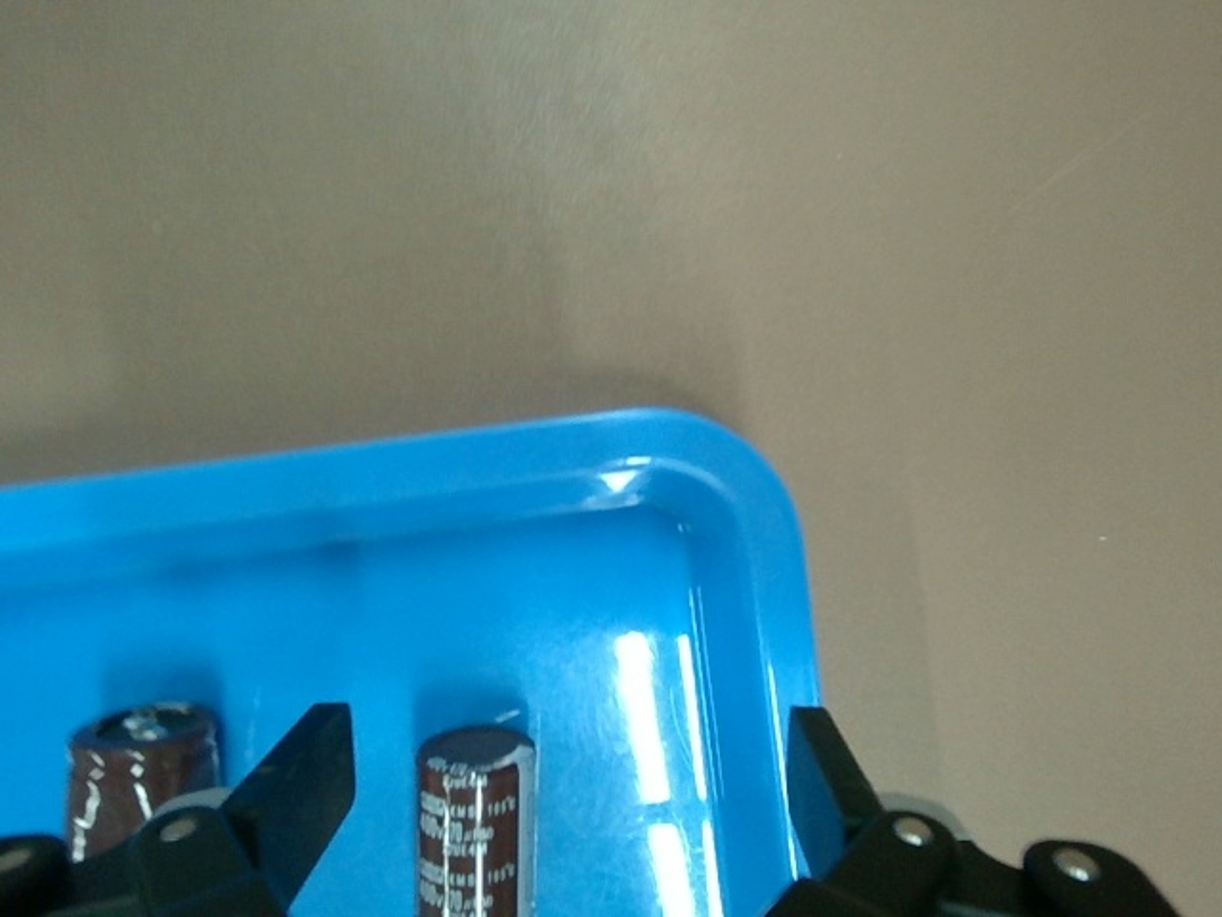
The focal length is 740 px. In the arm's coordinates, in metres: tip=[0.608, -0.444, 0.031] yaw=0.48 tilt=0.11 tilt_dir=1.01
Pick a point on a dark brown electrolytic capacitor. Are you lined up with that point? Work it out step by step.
Dark brown electrolytic capacitor: at (146, 755)
Where the gripper would land: (566, 691)
Offset right in the picture ≈ -0.097 m
Offset up in the picture ≈ -0.002 m
Picture right, in the arm's axes = (cos(yaw), sin(yaw)) = (cos(0.48), sin(0.48)) = (0.887, 0.462)
Picture up, in the arm's axes = (-sin(yaw), cos(yaw)) = (-0.462, 0.887)
Move = offset right · picture right + offset up · picture up = -0.097 · (0.887, 0.462) + (-0.002) · (-0.462, 0.887) = (-0.085, -0.047) m
Goal = tip + move = (0.608, -0.444) + (-0.085, -0.047) = (0.523, -0.491) m
Distance to move = √((-0.085)² + (-0.047)²) = 0.097 m
Lined up (within 0.02 m)? 0.097 ≥ 0.02, so no
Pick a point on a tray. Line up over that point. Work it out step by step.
Tray: at (587, 581)
Where the gripper would land: (566, 691)
Offset right in the picture ≈ 0.007 m
Offset up in the picture ≈ 0.030 m
Picture right, in the arm's axes = (cos(yaw), sin(yaw)) = (cos(0.48), sin(0.48)) = (0.887, 0.462)
Picture up, in the arm's axes = (-sin(yaw), cos(yaw)) = (-0.462, 0.887)
Move = offset right · picture right + offset up · picture up = 0.007 · (0.887, 0.462) + 0.030 · (-0.462, 0.887) = (-0.008, 0.030) m
Goal = tip + move = (0.608, -0.444) + (-0.008, 0.030) = (0.600, -0.414) m
Distance to move = √((-0.008)² + 0.030²) = 0.031 m
Lined up already (within 0.02 m)? 0.031 ≥ 0.02, so no
